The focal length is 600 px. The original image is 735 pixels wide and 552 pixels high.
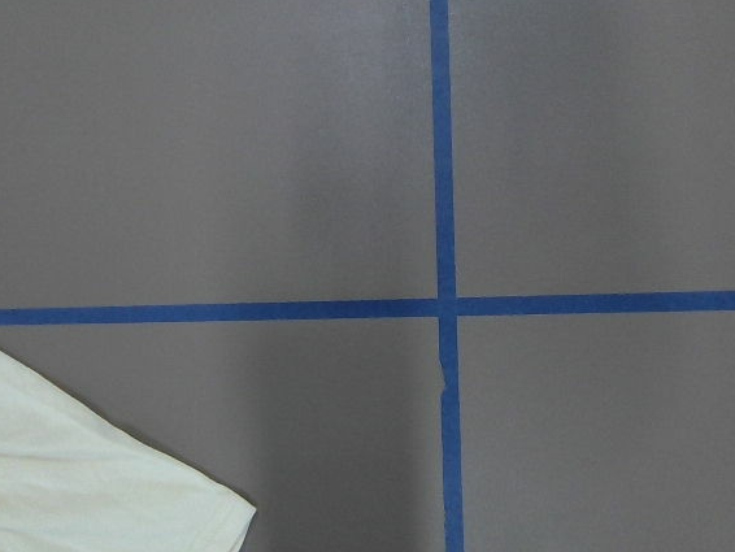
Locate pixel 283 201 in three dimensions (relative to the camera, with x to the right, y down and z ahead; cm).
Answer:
(-4.8, -4.3, 34.3)

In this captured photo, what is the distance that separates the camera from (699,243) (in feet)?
1.02

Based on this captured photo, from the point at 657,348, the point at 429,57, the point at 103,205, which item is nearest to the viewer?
the point at 657,348

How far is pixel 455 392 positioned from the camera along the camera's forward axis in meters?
0.33

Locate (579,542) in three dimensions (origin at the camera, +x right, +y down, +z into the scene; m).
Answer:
(0.109, 0.137, 0.314)

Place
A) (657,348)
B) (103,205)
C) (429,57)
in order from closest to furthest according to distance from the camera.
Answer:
(657,348), (429,57), (103,205)

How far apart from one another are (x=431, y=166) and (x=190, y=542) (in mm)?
250

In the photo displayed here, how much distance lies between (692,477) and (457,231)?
0.17 metres

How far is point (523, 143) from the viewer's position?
1.068 ft

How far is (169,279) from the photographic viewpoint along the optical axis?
1.151 feet

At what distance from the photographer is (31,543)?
0.35m

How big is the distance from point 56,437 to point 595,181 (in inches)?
13.29

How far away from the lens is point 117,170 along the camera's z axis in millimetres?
358

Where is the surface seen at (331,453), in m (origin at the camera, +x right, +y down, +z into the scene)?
(-0.020, 0.098, 0.334)

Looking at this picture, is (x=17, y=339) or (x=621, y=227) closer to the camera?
(x=621, y=227)

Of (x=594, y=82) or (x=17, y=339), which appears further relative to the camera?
(x=17, y=339)

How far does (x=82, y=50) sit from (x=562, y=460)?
368mm

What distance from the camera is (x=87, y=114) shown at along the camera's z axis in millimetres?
363

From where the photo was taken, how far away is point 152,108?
0.36 meters

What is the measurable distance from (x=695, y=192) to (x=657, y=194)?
1.9cm

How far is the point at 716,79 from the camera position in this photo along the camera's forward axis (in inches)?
12.32

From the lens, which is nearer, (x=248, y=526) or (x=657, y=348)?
(x=657, y=348)

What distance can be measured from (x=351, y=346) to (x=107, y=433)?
0.498 feet
